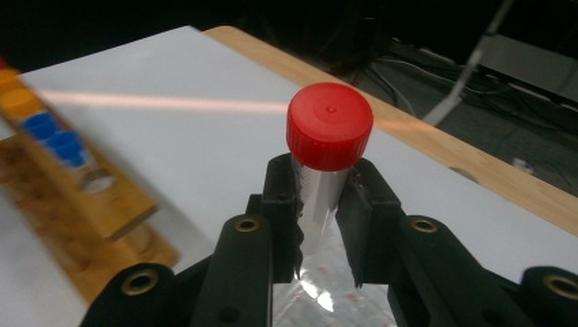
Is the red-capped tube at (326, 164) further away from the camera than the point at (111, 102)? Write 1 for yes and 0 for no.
0
